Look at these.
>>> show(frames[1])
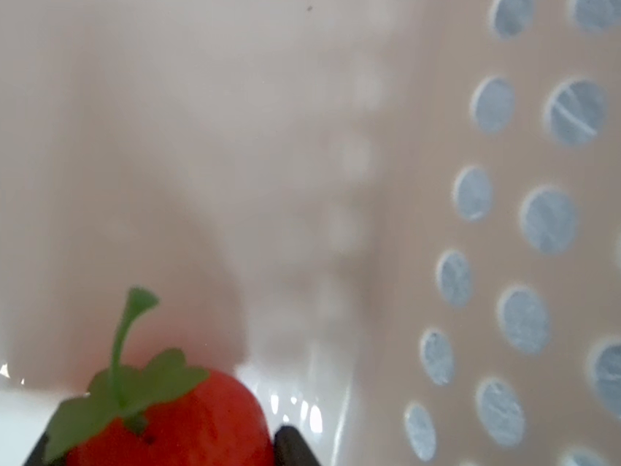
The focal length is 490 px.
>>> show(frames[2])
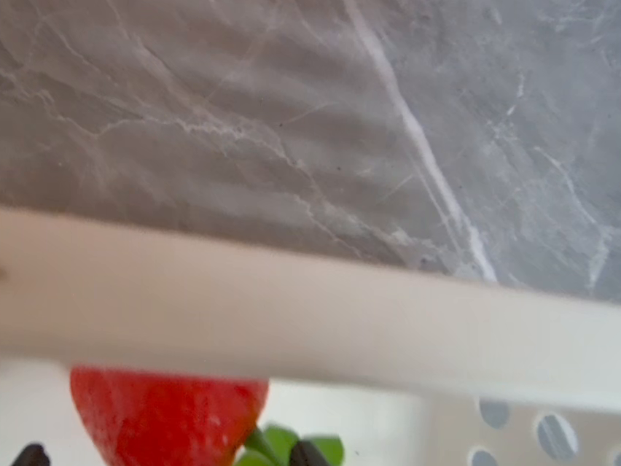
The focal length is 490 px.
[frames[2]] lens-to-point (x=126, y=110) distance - 0.112m
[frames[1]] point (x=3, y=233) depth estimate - 0.089m
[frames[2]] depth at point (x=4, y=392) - 0.104m
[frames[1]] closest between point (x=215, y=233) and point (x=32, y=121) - point (x=32, y=121)
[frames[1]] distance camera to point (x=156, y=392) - 0.090m
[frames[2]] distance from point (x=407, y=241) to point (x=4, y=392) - 0.115m
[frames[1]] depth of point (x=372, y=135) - 0.112m
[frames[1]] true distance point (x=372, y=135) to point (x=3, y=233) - 0.080m
